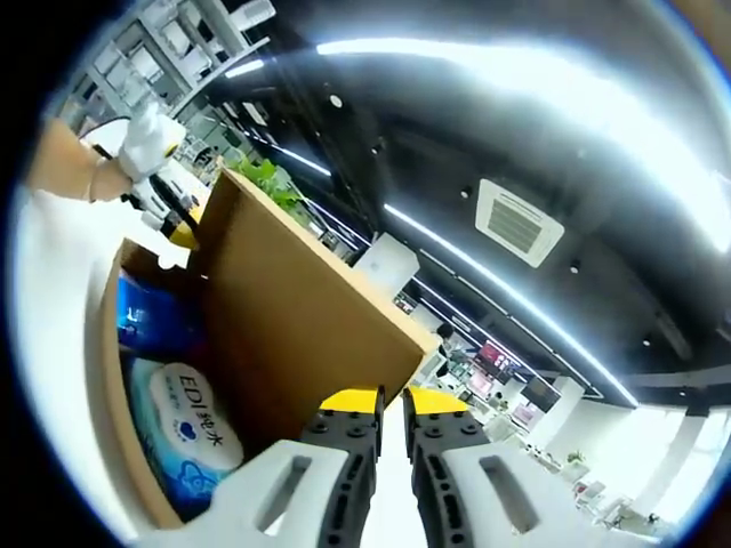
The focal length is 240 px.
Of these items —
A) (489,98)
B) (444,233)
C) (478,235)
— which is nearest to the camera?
(489,98)

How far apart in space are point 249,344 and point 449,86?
228.3 centimetres

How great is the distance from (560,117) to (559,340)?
3.74 m

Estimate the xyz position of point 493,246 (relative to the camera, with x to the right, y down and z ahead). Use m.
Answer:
(1.470, -0.440, 3.026)

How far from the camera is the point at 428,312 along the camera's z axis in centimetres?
542.8

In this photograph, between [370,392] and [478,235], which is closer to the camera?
[370,392]

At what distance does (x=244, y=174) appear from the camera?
0.57m

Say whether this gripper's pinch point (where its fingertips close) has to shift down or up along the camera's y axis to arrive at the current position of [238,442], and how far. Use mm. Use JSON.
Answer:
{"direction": "down", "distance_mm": 85}

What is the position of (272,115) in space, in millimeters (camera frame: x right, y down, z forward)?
(-2432, -3477, 3832)

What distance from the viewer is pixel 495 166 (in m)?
1.98

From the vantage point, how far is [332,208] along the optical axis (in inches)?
212.27

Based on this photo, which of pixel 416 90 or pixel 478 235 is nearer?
pixel 416 90

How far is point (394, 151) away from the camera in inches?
112.85

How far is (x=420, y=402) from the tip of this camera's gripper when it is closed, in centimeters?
3.9

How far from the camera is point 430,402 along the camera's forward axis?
0.09m

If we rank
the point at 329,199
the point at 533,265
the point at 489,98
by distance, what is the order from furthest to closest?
the point at 329,199, the point at 533,265, the point at 489,98

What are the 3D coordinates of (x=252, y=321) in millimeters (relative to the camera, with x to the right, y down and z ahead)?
(-126, 41, 199)

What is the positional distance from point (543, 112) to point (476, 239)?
7.121 ft

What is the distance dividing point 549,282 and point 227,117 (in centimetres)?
814.9

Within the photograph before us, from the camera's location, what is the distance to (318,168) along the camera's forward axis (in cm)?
472.9

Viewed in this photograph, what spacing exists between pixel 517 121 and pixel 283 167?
555.7cm

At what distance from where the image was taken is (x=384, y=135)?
8.916ft

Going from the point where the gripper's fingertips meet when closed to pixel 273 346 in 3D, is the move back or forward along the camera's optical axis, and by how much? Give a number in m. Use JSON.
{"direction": "forward", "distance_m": 0.053}

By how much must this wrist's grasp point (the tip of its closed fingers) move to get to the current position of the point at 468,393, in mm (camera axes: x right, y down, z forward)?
(1113, 1509, 2734)

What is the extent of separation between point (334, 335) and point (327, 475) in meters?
0.11

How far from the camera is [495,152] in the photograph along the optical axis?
184.6 centimetres
